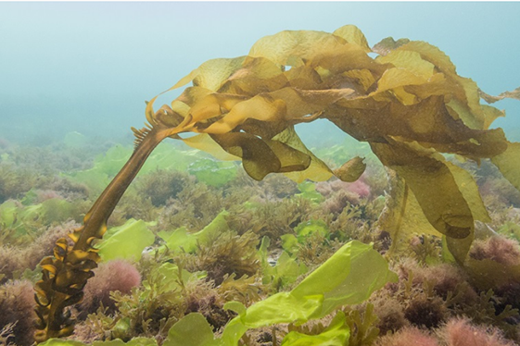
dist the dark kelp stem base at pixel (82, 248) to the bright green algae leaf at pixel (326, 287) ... 34.6 cm
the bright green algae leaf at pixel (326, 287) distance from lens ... 44.3 cm
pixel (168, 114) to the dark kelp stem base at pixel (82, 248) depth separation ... 8.6 cm
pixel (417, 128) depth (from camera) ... 55.8 cm
